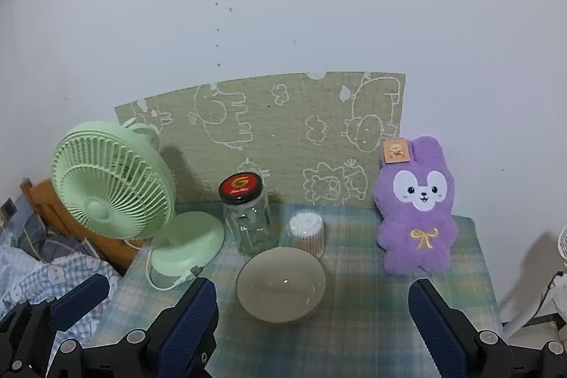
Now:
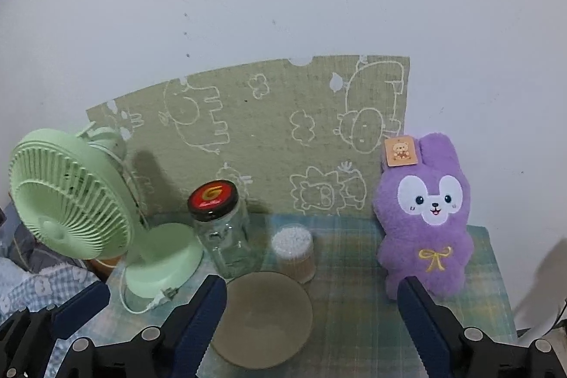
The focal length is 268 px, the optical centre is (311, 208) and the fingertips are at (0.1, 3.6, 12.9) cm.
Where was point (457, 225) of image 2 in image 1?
[443, 212]
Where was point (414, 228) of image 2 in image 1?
[406, 213]
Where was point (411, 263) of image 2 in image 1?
[404, 241]
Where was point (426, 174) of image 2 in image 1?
[417, 169]
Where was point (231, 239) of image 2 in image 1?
[255, 221]
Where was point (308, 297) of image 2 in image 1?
[322, 266]
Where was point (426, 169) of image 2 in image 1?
[417, 165]
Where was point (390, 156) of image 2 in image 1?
[388, 155]
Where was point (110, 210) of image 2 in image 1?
[157, 193]
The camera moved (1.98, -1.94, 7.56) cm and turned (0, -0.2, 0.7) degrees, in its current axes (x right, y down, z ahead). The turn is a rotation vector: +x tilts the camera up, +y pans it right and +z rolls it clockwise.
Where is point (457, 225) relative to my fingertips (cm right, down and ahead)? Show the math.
In image 1: (443, 212)
Lens distortion: too large to triangulate
Depth by eye ≈ 30.1 cm
Right of the camera ≈ 18.4 cm
Down from the camera ≈ 2.2 cm
From the fingertips = (right, down, depth) - fingertips = (18.4, 2.2, 30.1) - (0.1, 3.6, 12.9) = (18.3, -1.4, 17.2) cm
Between the fingers? no
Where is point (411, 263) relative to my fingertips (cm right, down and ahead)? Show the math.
In image 1: (404, 241)
Lens distortion: too large to triangulate
Depth by eye ≈ 30.9 cm
Right of the camera ≈ 12.3 cm
Down from the camera ≈ 6.8 cm
From the fingertips = (right, down, depth) - fingertips = (12.3, 6.8, 30.9) - (0.1, 3.6, 12.9) = (12.2, 3.2, 18.0) cm
Between the fingers? no
